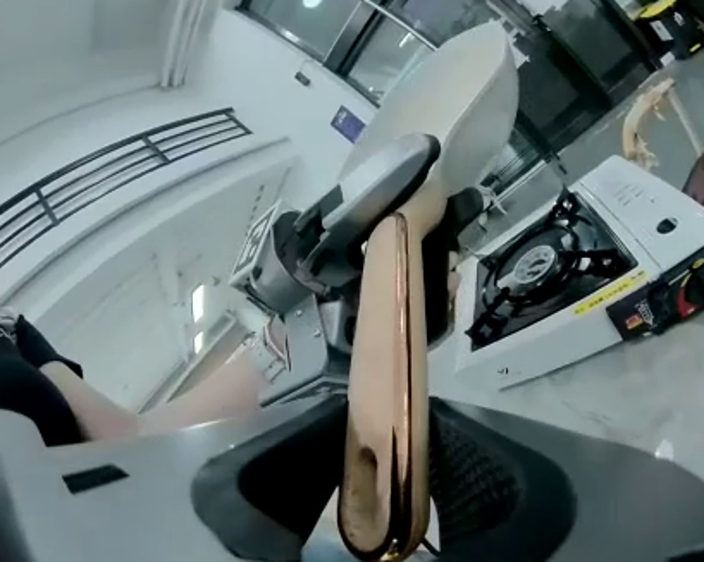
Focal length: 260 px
Estimate depth: the surface at (166, 107). Use meters.
Answer: Roughly 2.85 m.
Estimate depth: the surface at (515, 201). Use meters.
Answer: Roughly 2.42 m.
Estimate depth: the surface at (171, 384). Use meters.
Answer: Roughly 4.91 m.
